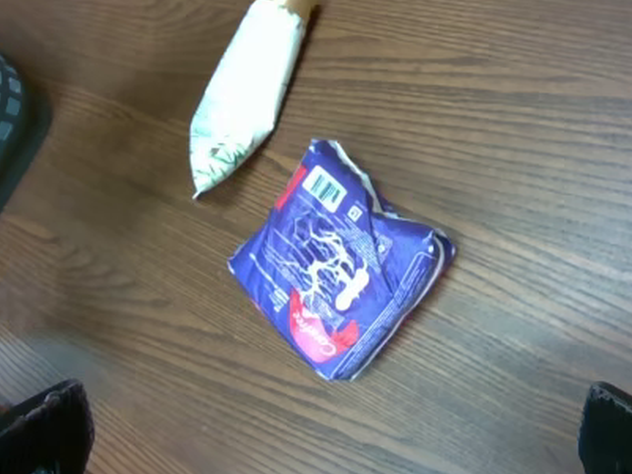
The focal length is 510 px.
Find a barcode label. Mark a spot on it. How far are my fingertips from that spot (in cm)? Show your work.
Where the fingertips would meet: at (331, 409), depth ≈ 9.5 cm
Barcode label: at (325, 188), depth ≈ 35.9 cm
Ahead = object depth - fingertip depth = 35.9 - 9.5 = 26.4 cm
Right of the fingertips ≈ -0.5 cm
Down from the fingertips ≈ -5.9 cm
Distance = √(ahead² + right² + down²) = √(26.4² + (-0.5)² + (-5.9)²) = 27.1 cm
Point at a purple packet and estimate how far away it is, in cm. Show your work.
Location: (339, 265)
Edges: (272, 210), (401, 320)
Apparent size = √((401 - 272)² + (320 - 210)²) = 170 px
Physical size ≈ 12.2 cm
Distance = focal length × physical size / apparent size = 510 × 12.2 / 170 = 36.6 cm
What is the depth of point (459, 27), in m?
0.40
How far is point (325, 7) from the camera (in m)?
0.46
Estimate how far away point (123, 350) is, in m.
0.49
